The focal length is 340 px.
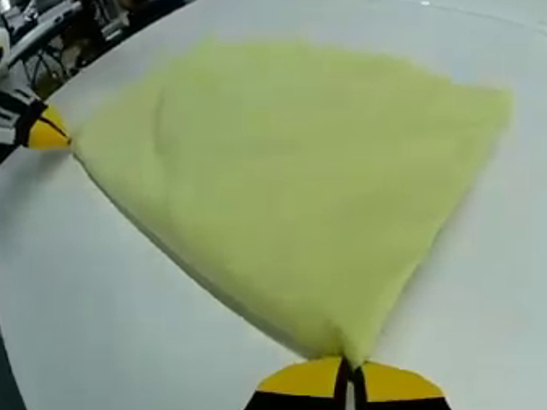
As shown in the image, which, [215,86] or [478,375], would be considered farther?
[215,86]

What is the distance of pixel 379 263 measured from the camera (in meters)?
0.14

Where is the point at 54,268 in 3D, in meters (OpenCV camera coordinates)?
(-0.165, 0.045, 0.214)

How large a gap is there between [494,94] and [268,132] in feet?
0.55

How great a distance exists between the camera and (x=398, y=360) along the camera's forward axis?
4.62 inches

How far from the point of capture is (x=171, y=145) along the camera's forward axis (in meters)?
0.25

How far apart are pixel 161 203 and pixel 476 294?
0.18m

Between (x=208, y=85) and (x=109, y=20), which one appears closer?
(x=208, y=85)

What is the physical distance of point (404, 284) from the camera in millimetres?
137

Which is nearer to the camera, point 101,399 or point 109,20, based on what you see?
point 101,399

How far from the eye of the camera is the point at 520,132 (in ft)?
0.57

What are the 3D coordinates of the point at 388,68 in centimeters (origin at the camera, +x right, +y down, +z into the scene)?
(9.1, -11.2, 25.2)

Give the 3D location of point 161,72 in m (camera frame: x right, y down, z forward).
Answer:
(-0.141, -0.157, 0.378)

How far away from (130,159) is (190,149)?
0.198 ft

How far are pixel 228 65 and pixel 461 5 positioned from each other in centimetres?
30.9

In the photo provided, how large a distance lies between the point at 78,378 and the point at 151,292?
0.07 m

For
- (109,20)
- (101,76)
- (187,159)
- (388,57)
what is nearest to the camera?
(187,159)

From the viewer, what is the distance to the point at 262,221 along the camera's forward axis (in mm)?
176

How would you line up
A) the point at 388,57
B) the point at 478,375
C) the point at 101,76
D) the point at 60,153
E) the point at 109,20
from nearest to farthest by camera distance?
the point at 478,375
the point at 388,57
the point at 60,153
the point at 101,76
the point at 109,20

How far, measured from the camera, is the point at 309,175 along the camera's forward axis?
188 millimetres

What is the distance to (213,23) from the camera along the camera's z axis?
49.1 centimetres

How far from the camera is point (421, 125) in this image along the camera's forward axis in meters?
0.19

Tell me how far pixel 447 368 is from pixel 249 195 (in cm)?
13.3
